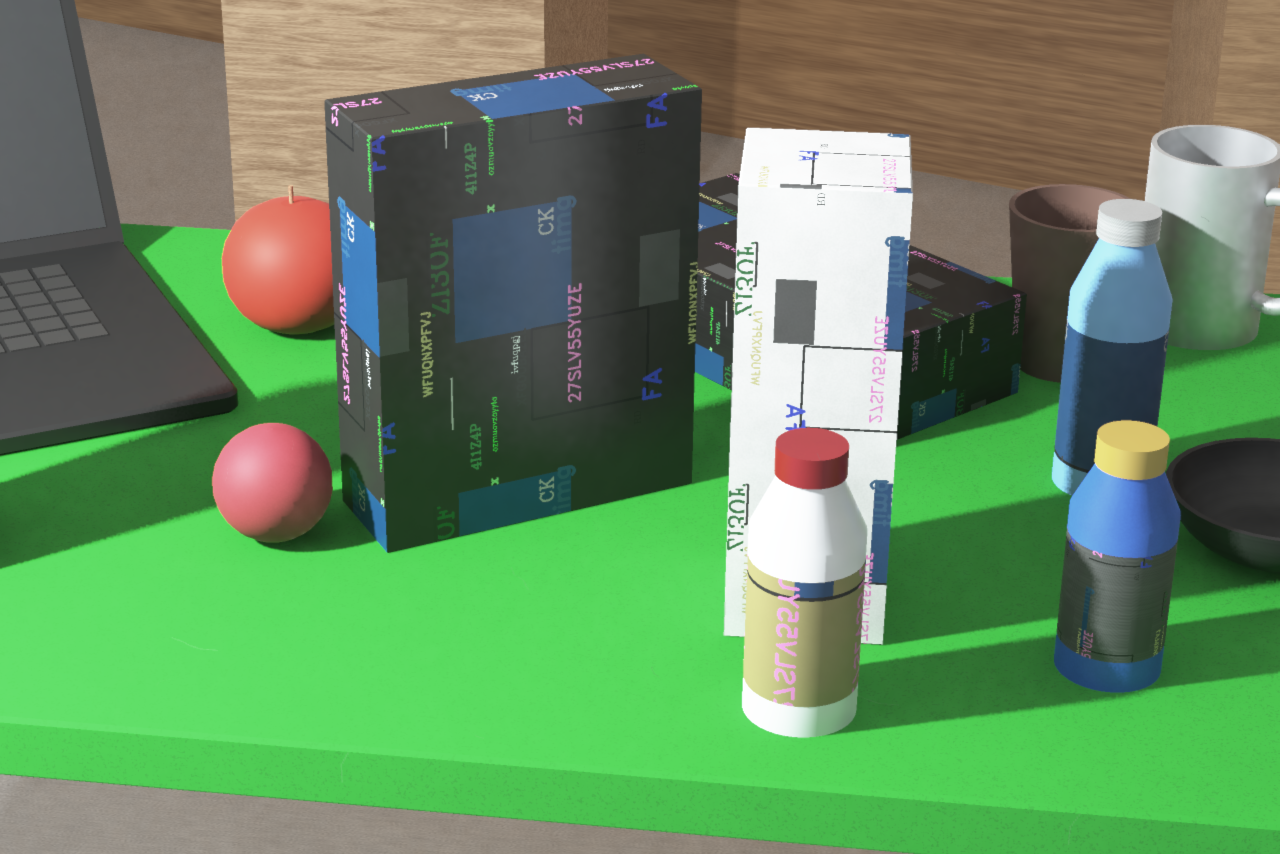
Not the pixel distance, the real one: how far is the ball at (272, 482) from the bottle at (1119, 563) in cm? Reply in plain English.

My estimate is 38.9 cm.

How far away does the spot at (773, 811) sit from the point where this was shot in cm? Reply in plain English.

The camera is 99.7 cm from the spot at (773, 811).

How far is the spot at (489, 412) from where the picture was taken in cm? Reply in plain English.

115.2 cm or so.

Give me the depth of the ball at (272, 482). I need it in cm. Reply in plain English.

Depth: 113.2 cm.

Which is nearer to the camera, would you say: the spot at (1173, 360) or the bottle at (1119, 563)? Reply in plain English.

The bottle at (1119, 563) is nearer the lens.

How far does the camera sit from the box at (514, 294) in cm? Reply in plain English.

113.2 cm or so.

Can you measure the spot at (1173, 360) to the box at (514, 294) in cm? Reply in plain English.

Straight line: 43.0 cm.

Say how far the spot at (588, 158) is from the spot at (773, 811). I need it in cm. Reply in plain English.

Roughly 31.7 cm in a straight line.

